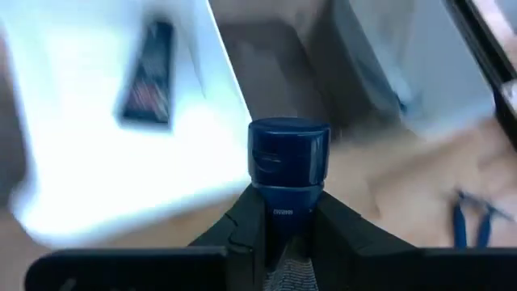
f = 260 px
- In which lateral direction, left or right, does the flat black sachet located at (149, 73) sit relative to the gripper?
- Left
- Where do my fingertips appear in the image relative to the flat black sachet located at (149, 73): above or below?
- Below
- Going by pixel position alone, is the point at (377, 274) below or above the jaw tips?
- Below
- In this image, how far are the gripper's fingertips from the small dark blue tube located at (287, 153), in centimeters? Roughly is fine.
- Around 3 cm
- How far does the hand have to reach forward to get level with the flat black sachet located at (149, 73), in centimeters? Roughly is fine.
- Around 15 cm
